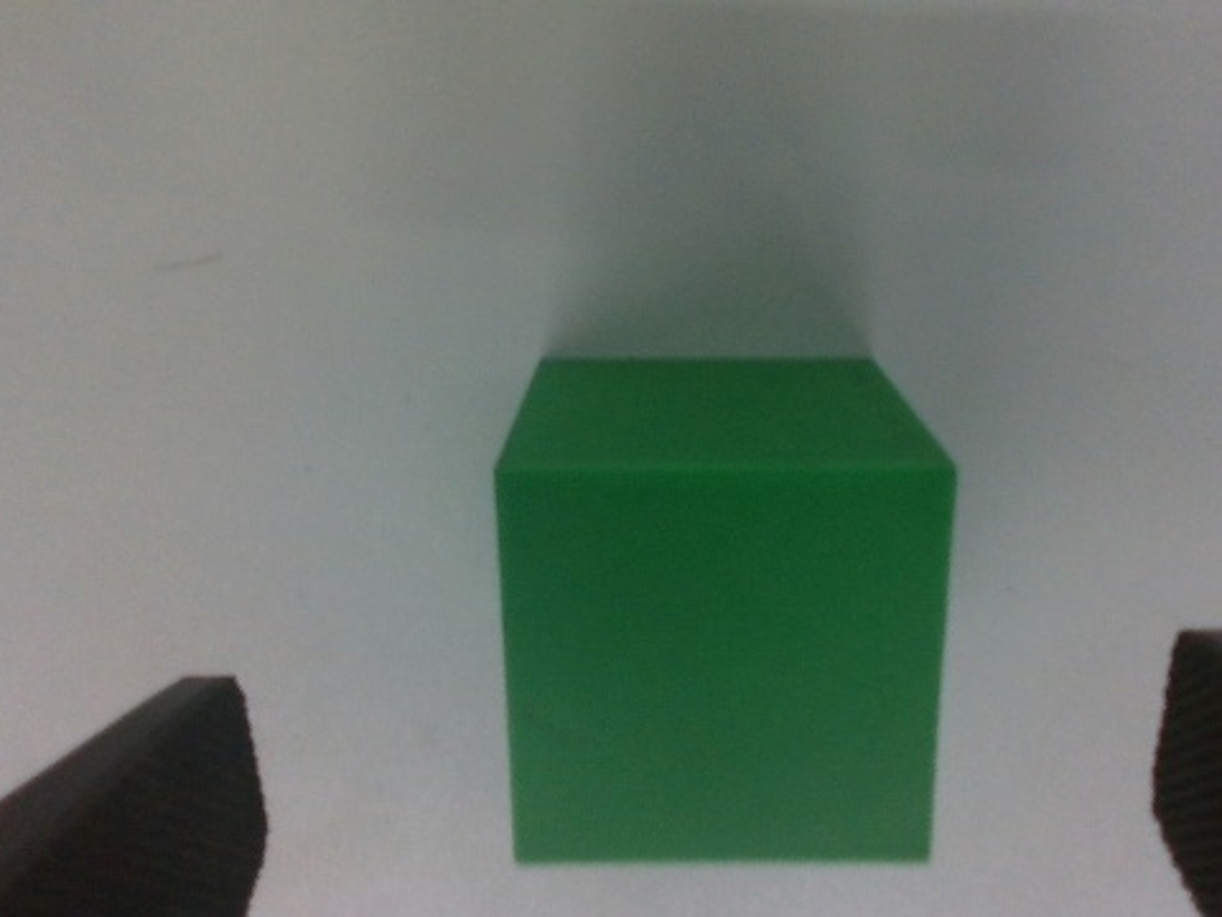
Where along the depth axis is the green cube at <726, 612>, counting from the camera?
Roughly 13.2 centimetres
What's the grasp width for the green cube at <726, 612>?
Roughly 5.1 centimetres
